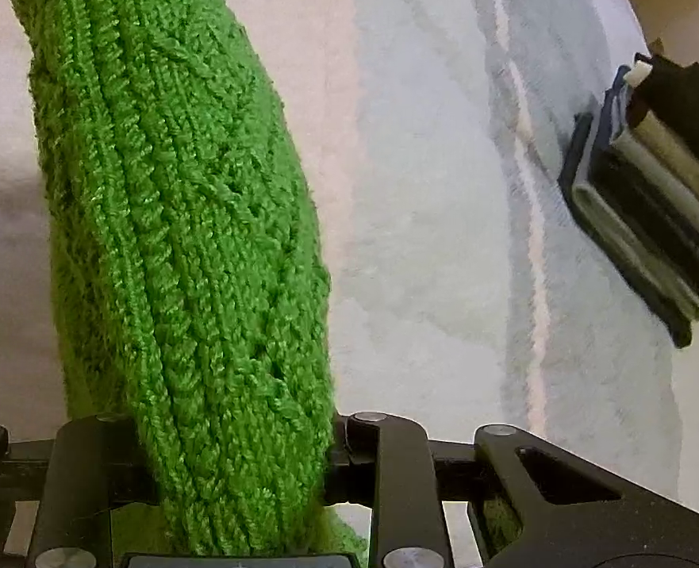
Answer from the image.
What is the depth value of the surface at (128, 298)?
93 mm.
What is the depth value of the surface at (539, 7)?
891 mm.
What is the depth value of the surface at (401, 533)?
67 mm.
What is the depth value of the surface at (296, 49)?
529 mm.
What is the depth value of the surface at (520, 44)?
801 mm.
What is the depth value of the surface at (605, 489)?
77 mm.
